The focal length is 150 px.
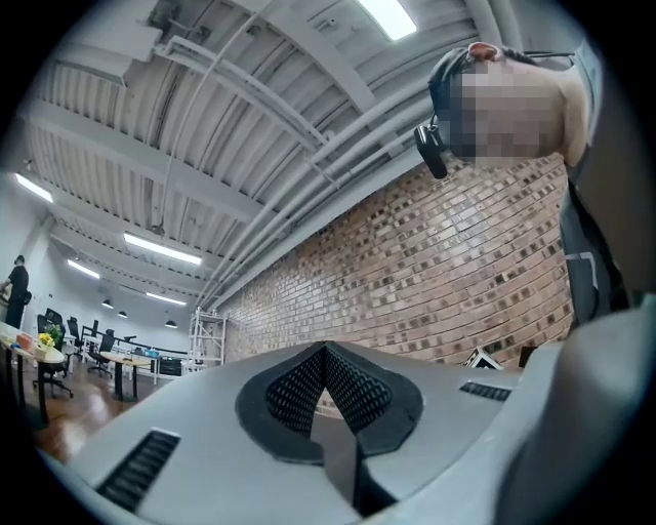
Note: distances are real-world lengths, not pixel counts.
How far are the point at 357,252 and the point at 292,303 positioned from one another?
874mm

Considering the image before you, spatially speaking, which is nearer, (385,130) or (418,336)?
(418,336)

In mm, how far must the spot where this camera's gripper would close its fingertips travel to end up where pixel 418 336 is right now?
907

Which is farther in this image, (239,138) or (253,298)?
(253,298)

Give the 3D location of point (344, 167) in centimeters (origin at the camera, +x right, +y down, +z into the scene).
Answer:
(16.1, -88.9, 135.5)

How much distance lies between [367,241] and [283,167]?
1295 mm

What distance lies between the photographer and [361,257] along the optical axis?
1.203m

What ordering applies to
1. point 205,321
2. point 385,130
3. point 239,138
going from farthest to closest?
point 205,321 → point 239,138 → point 385,130

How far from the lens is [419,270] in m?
0.880

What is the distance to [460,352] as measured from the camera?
0.579 m

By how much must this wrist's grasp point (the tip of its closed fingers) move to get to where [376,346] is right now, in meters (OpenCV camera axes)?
(0.302, 0.500, 0.778)

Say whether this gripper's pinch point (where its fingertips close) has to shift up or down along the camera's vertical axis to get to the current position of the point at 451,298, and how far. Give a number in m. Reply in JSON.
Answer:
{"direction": "down", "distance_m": 0.164}

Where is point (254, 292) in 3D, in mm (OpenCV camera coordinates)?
(-1183, 534, 2322)

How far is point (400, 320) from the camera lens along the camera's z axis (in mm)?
857

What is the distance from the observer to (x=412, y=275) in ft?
2.957

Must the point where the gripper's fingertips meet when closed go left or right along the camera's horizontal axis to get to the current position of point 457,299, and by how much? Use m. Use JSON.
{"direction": "right", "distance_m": 0.697}

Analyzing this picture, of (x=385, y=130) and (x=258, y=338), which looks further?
(x=258, y=338)

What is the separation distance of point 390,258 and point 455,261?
0.423 meters

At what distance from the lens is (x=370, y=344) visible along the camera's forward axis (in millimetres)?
921

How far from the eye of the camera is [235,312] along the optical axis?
2.733 meters

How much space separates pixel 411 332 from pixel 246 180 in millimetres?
2255

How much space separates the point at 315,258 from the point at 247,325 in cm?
166.4

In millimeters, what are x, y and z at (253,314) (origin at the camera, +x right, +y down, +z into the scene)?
(-1127, 829, 2134)

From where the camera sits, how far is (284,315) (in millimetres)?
1612

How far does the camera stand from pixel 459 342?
23.62 inches

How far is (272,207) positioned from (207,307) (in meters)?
5.072

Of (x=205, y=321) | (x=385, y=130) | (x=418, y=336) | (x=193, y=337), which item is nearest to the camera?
(x=418, y=336)
